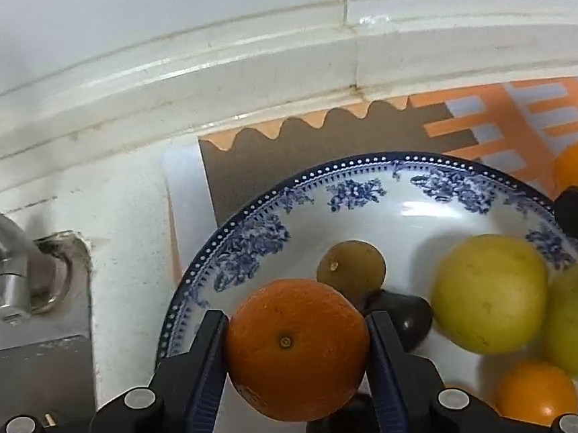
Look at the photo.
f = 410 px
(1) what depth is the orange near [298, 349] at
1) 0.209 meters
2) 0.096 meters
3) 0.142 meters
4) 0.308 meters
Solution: 2) 0.096 meters
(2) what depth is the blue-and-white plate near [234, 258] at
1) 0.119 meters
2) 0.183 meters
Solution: 2) 0.183 meters
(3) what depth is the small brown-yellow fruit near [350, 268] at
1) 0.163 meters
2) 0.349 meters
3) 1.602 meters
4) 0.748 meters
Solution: 1) 0.163 meters
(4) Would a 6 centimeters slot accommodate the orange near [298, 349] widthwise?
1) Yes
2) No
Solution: 1) Yes
